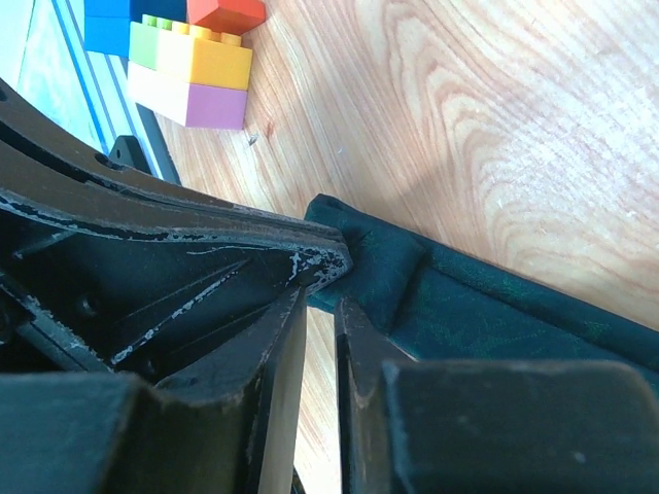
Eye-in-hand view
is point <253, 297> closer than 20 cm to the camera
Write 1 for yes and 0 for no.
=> 1
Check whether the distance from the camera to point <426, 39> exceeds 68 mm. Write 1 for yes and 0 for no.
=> 1
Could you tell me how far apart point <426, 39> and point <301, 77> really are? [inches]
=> 2.5 in
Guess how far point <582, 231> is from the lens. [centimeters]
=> 12.3 cm
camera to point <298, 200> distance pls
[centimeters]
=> 20.3 cm
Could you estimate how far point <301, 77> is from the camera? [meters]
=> 0.191 m
